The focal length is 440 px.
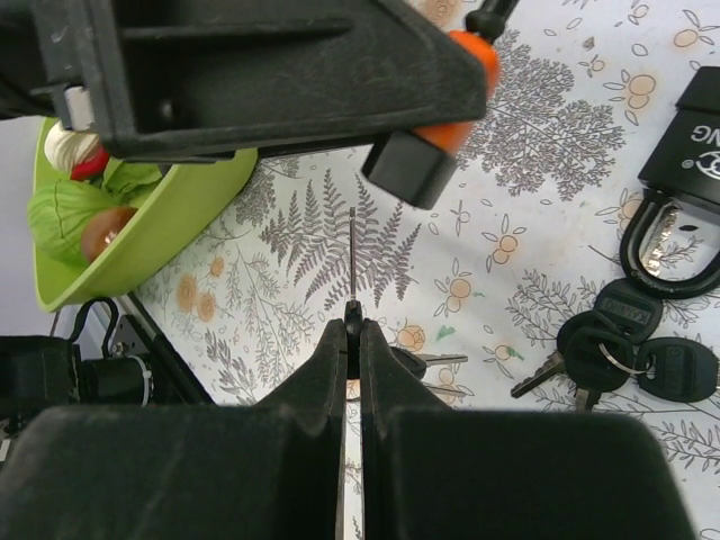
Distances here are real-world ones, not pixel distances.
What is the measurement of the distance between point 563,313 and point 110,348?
1.640 feet

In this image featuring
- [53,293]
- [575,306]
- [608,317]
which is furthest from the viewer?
[53,293]

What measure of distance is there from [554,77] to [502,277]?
0.110m

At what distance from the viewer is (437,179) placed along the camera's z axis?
0.367 ft

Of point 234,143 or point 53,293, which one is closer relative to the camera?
point 234,143

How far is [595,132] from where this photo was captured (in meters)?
0.218

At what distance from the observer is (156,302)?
47.7cm

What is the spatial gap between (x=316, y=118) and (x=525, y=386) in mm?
178

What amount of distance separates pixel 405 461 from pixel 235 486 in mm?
12

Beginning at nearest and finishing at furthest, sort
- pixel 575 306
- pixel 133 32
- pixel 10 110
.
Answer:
pixel 133 32 → pixel 10 110 → pixel 575 306

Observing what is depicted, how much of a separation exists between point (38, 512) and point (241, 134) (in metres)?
0.084

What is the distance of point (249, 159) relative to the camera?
0.374 m

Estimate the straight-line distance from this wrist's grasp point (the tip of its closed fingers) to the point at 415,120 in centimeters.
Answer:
7.4

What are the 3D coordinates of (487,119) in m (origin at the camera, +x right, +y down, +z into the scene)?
(0.074, -0.090, 0.255)

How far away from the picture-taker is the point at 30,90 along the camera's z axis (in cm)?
12.9

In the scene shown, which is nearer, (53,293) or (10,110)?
(10,110)

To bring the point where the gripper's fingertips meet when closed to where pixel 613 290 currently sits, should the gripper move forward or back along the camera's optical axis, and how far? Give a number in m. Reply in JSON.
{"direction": "forward", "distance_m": 0.051}

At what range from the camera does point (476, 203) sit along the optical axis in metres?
0.254

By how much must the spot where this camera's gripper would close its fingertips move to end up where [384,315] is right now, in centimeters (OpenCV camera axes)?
(1.7, 0.7, 13.6)

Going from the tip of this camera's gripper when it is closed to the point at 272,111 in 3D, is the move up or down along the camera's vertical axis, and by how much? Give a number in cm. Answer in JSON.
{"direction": "up", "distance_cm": 5.8}

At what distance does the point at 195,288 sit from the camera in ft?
1.414

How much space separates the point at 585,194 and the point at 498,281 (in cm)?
6.1

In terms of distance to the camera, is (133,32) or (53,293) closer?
(133,32)

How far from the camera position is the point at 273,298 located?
35.6 cm

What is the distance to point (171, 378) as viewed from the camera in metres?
0.436

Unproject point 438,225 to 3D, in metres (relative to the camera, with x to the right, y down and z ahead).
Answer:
(0.047, -0.030, 0.268)

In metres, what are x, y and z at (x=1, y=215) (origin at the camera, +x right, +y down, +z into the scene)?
(-0.467, -0.078, 0.569)
